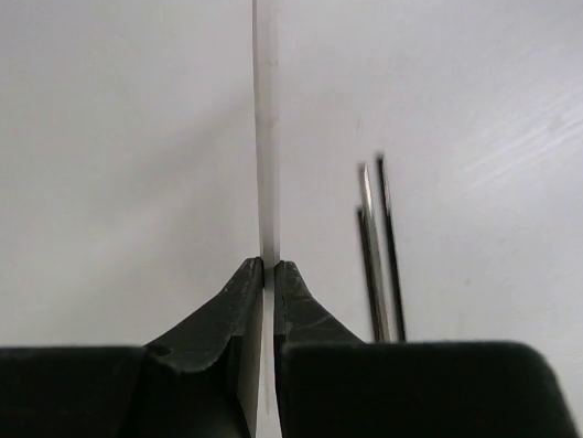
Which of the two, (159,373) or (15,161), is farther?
(15,161)

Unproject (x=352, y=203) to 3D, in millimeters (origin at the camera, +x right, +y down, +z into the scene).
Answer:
(32, -8, 232)

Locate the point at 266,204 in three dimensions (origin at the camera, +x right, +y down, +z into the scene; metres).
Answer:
(-0.014, -0.008, 0.234)

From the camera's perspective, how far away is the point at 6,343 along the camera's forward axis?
0.935ft

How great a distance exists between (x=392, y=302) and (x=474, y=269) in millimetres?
50

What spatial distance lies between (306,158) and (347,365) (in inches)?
7.68

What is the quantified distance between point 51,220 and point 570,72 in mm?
280

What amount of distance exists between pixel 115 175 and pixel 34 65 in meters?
0.065

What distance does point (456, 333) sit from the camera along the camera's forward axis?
0.263 m

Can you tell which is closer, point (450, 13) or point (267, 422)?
point (450, 13)

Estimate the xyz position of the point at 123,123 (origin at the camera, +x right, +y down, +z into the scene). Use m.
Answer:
(-0.087, -0.049, 0.221)

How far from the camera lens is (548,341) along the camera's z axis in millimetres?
262

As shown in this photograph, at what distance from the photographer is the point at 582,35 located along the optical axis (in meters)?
0.194

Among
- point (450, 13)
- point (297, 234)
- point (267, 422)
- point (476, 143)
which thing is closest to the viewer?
point (450, 13)

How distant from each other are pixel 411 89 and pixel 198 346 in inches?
6.81

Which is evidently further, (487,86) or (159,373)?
(487,86)

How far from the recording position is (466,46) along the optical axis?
0.198 m

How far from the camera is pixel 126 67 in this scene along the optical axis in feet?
0.688

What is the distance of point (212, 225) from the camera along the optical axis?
241 millimetres

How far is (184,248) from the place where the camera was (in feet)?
0.814

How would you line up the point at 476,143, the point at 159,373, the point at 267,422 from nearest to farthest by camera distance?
1. the point at 159,373
2. the point at 476,143
3. the point at 267,422

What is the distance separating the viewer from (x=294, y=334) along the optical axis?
0.272 feet

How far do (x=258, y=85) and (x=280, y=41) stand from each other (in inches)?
0.90
